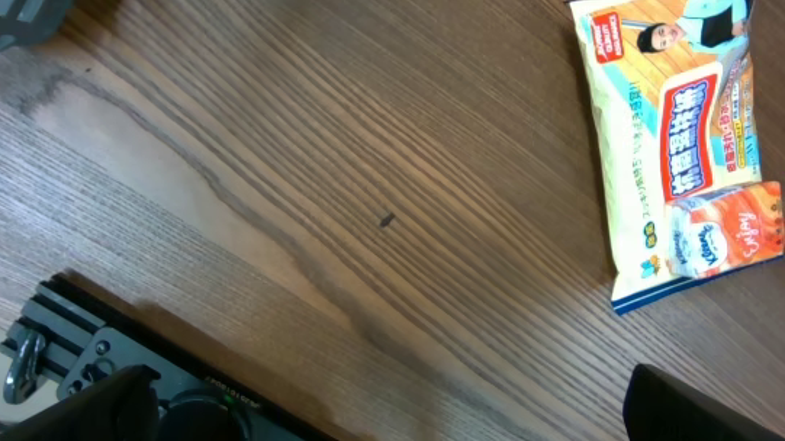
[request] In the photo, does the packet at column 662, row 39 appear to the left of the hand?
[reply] no
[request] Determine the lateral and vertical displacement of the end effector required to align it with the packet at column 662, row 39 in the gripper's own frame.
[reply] right: 16.7cm, then up: 4.8cm
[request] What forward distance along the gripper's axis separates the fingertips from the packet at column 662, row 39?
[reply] 23.7cm
